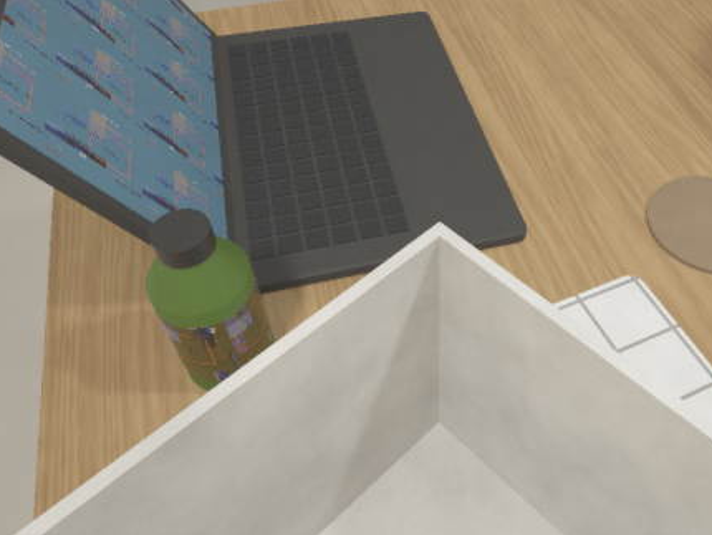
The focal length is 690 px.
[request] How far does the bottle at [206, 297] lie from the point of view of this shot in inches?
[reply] Roughly 14.9 in from the viewpoint.
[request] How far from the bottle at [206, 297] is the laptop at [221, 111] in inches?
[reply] They're about 10.3 in apart.
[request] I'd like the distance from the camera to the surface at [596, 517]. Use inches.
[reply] Roughly 12.6 in from the viewpoint.
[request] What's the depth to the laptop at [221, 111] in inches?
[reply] I'd estimate 23.4 in.
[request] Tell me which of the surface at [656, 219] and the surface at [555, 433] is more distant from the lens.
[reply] Farther: the surface at [656, 219]
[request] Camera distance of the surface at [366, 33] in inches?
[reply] About 26.0 in.
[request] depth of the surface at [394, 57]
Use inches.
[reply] Estimated at 25.0 in.
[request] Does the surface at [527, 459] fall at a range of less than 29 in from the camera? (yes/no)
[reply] Yes.
